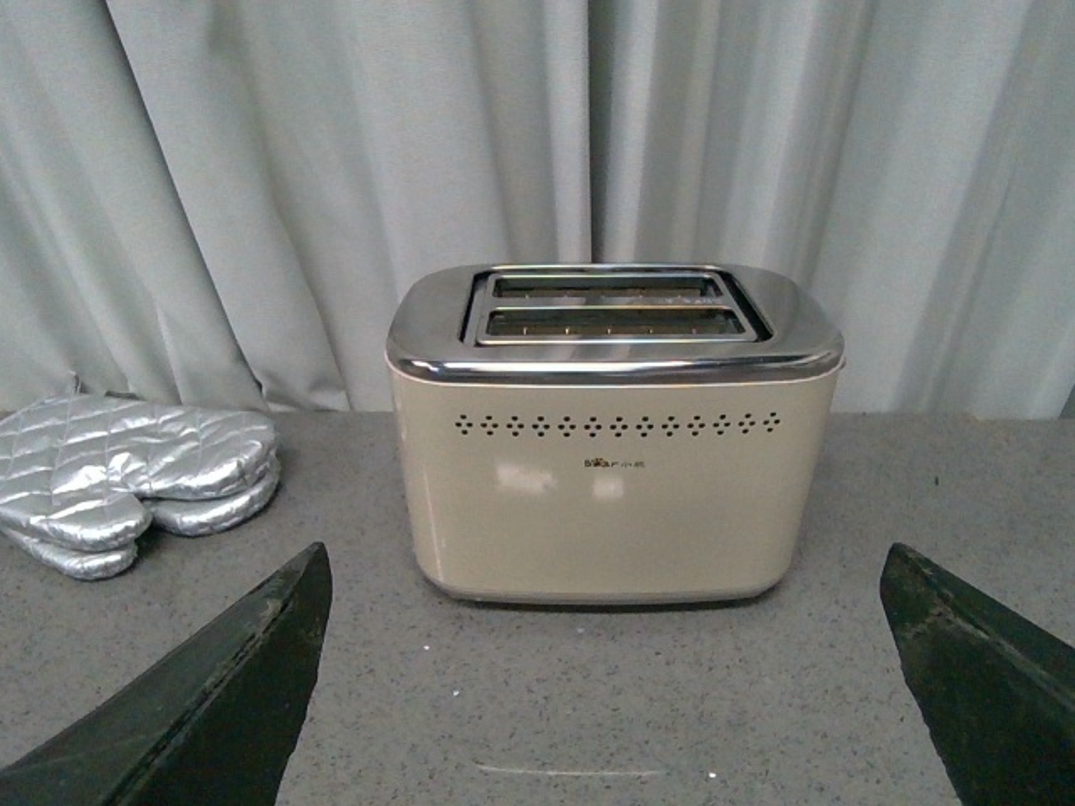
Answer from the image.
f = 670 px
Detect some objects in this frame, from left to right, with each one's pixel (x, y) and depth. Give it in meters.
silver oven mitt: [83, 476], 0.497 m
cream toaster: [649, 432], 0.345 m

